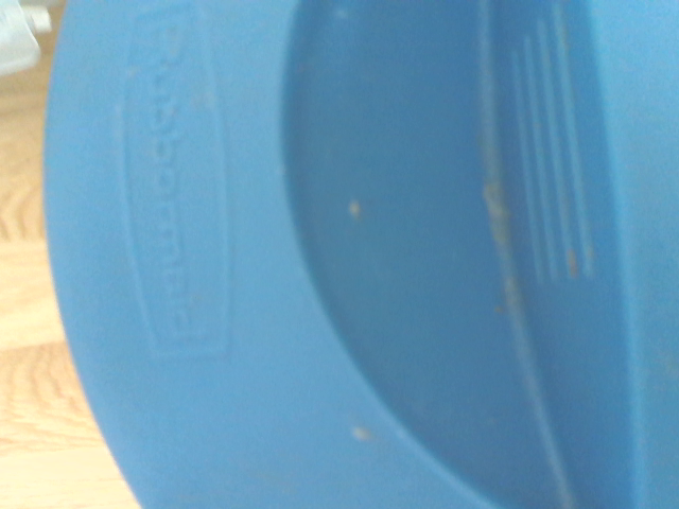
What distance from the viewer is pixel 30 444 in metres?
0.304

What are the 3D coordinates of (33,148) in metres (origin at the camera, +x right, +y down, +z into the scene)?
(-0.149, -0.048, 0.314)

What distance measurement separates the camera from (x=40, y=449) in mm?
304

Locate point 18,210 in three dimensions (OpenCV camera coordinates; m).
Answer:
(-0.154, -0.018, 0.311)

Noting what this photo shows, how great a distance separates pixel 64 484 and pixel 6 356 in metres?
0.065

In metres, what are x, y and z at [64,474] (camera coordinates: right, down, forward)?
(-0.129, 0.106, 0.303)

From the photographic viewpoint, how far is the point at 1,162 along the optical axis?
0.313 metres

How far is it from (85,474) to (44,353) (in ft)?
0.196

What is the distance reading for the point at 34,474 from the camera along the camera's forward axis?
303 mm

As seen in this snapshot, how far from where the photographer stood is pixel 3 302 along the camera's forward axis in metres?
0.308

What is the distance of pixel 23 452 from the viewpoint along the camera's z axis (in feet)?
0.996

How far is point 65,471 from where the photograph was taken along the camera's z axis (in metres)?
0.303

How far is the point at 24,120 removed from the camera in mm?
314

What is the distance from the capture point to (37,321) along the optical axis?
12.13 inches
